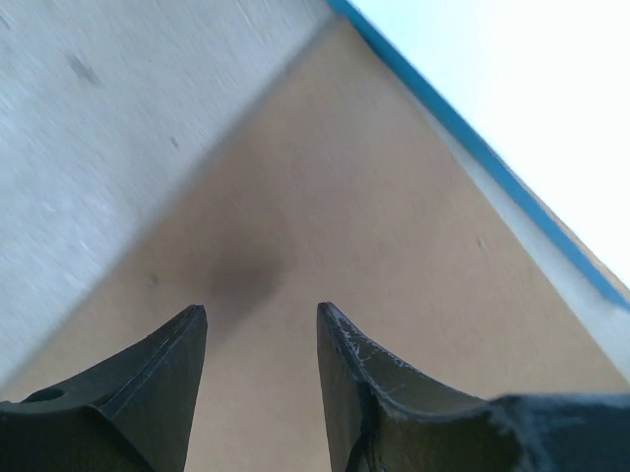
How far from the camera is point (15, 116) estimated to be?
0.125 metres

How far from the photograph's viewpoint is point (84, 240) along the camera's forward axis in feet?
0.470

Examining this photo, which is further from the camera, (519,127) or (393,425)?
(519,127)

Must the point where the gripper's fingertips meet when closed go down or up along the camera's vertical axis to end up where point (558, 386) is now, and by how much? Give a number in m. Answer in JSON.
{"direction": "down", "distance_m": 0.060}

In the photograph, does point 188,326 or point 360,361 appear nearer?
point 360,361

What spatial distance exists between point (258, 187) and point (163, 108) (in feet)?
0.136

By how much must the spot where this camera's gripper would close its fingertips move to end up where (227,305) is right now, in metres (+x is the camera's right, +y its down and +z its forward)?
(-0.016, 0.001, 0.019)

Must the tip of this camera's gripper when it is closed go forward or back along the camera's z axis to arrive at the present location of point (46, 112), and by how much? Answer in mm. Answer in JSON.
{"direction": "back", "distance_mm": 20}

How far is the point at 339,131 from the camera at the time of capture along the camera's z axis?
0.155 metres

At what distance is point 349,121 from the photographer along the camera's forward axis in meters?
0.155

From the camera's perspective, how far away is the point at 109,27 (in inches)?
4.89

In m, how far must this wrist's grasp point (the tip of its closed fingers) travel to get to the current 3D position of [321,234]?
0.040

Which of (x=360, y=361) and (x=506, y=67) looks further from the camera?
(x=506, y=67)

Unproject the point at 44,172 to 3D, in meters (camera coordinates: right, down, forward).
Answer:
(-0.089, -0.021, 0.132)

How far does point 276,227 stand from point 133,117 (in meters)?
0.063

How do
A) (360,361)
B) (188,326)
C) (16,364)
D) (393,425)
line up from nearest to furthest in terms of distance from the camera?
(393,425)
(360,361)
(188,326)
(16,364)

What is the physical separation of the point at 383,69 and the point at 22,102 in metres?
0.119

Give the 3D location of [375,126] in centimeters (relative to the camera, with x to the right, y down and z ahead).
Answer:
(2.2, -4.0, 15.8)

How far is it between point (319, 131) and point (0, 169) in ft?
0.350

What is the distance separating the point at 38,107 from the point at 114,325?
0.081m

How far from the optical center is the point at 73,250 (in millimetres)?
143

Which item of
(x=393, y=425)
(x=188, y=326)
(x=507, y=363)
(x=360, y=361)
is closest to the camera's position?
(x=393, y=425)

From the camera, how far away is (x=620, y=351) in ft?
0.848

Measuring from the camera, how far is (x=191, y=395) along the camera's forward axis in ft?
0.384

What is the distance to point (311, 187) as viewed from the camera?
159mm

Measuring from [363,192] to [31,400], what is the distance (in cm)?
12.8

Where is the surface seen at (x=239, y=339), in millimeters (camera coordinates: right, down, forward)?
(-31, 43, 174)
